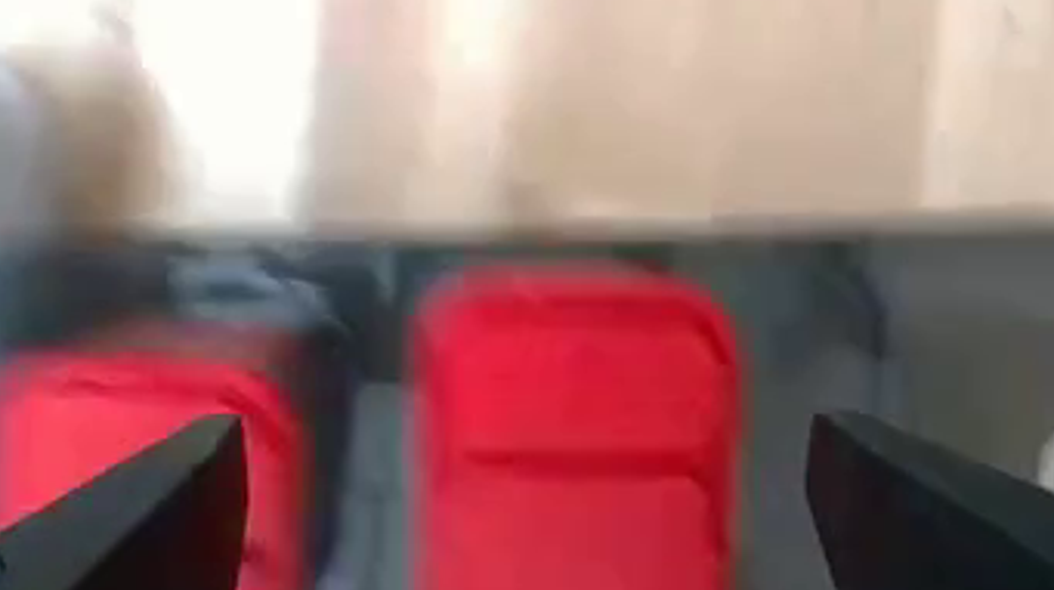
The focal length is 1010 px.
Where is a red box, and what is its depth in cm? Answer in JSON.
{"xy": [576, 359], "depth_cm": 14.8}
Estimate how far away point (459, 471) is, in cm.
14.8
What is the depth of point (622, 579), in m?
0.149
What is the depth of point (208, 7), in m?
0.225
